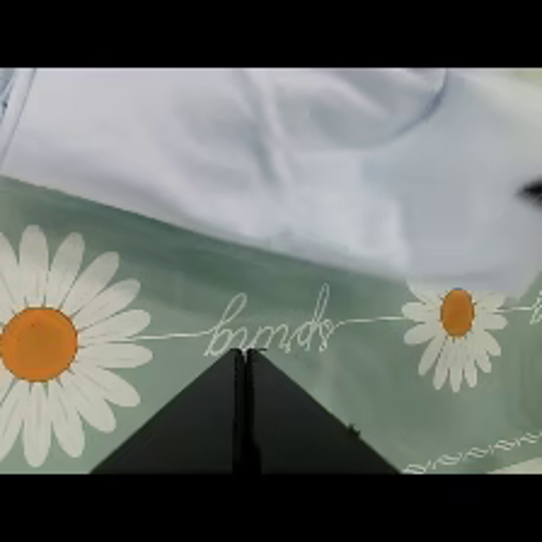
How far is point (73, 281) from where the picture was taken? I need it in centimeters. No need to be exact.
It's about 31 centimeters away.
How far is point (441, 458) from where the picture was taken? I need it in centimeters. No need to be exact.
It's about 46 centimeters away.
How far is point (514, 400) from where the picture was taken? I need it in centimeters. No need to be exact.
It's about 50 centimeters away.
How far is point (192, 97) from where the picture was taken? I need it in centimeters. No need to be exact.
It's about 35 centimeters away.
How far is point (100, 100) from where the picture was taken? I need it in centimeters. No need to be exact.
It's about 32 centimeters away.
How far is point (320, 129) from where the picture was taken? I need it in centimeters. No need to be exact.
It's about 39 centimeters away.
